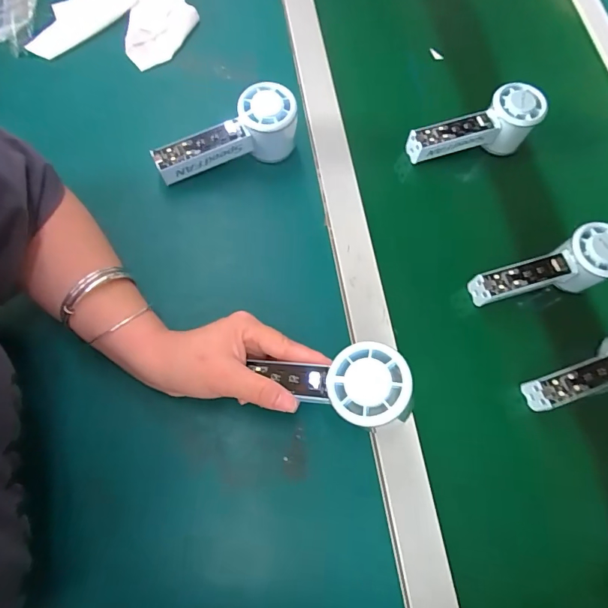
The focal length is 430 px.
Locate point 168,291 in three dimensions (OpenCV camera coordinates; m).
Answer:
(-0.132, -0.012, 0.420)

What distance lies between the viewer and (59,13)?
1.680ft

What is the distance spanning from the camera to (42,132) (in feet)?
1.504

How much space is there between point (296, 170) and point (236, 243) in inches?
4.33

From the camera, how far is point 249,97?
1.412 ft

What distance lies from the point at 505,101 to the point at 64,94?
1.613 ft

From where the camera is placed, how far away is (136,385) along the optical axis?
37.8cm

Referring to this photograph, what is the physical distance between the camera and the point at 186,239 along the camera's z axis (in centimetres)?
44.1

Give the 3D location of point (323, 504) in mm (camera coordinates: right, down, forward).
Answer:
(16, 168, 361)

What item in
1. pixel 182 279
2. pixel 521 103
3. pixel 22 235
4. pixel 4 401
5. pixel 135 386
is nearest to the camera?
pixel 4 401

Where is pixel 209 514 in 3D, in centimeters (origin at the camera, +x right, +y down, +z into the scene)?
(-8.0, 17.8, 36.3)

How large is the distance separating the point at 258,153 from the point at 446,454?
1.370 feet

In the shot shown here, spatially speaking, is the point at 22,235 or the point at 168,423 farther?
the point at 168,423

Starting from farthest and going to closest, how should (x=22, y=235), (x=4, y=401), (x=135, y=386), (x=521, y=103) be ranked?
(x=521, y=103), (x=135, y=386), (x=22, y=235), (x=4, y=401)

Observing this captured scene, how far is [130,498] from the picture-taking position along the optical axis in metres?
0.357

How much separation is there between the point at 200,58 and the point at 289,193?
20.9 centimetres

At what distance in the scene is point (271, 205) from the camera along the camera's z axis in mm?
459

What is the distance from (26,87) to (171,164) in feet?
0.675

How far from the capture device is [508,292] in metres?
0.425

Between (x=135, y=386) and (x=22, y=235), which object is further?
(x=135, y=386)

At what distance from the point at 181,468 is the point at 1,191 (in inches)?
9.94

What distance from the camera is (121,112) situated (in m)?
0.483

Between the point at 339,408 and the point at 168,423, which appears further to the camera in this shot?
the point at 168,423
